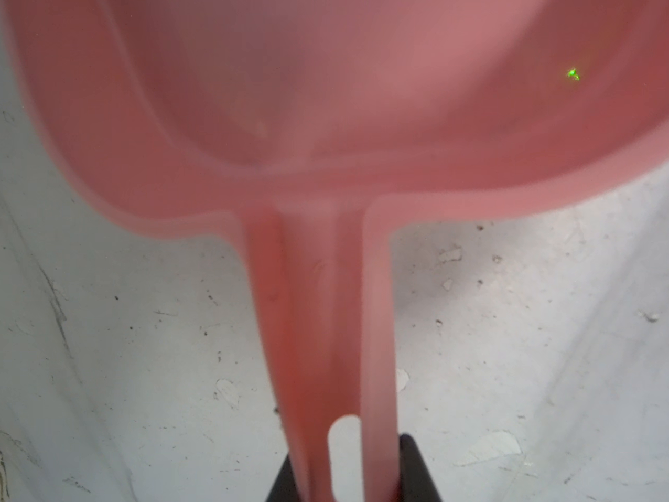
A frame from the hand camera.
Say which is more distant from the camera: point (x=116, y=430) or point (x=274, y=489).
Point (x=116, y=430) is more distant.

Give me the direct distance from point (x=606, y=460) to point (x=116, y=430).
It comes to 26.4 centimeters.

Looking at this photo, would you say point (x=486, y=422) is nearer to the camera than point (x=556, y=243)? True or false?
false

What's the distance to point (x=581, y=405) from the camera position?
Looks like 11.3 centimeters.

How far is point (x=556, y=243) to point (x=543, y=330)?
~2.8 centimeters

